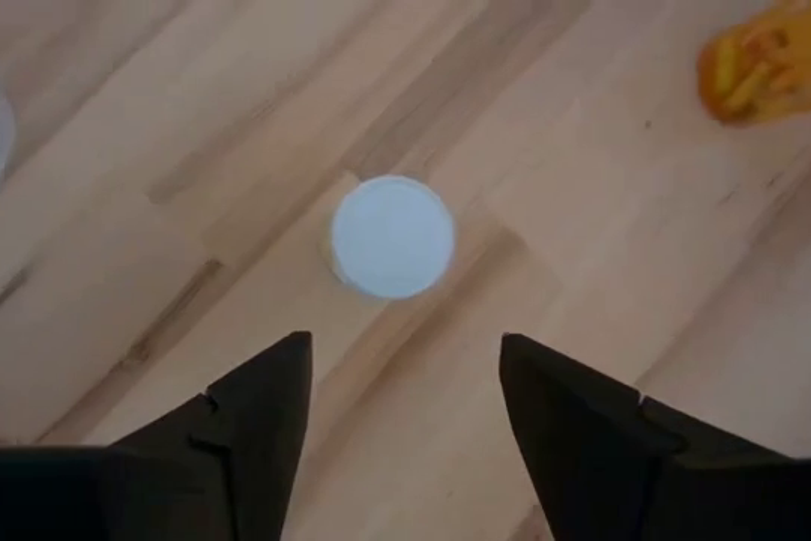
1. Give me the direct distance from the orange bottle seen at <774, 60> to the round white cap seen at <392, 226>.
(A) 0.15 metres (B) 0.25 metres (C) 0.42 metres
A
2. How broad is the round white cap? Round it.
0.03 metres
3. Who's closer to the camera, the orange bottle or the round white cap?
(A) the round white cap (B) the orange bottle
A
